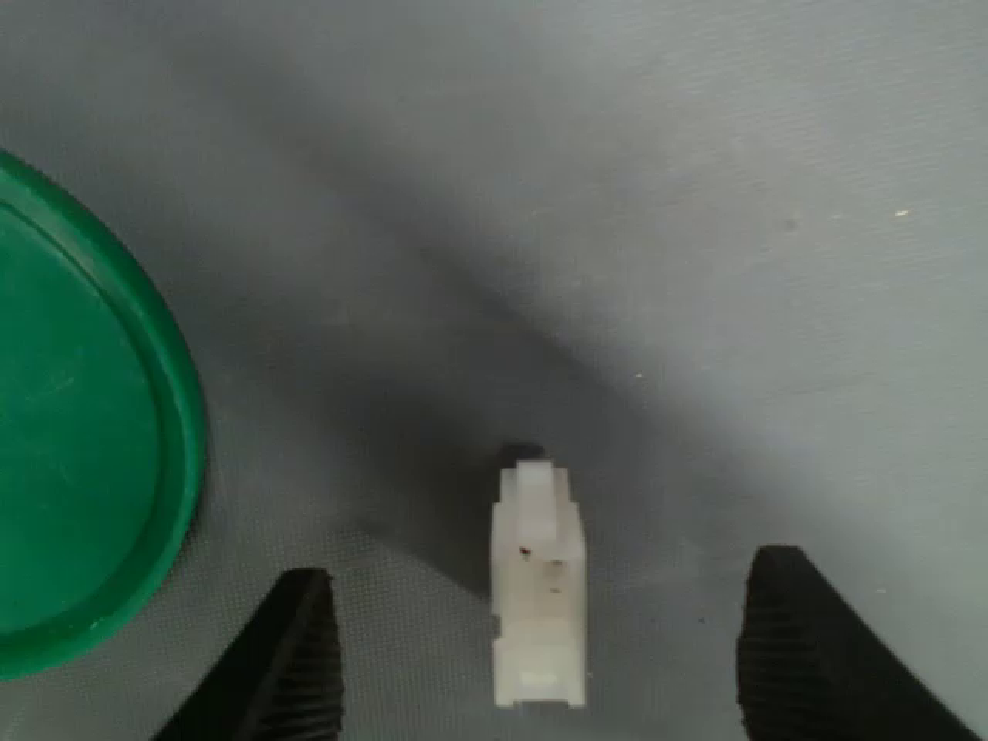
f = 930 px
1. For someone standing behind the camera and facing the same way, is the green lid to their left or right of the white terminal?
Left
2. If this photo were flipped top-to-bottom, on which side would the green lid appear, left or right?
Left
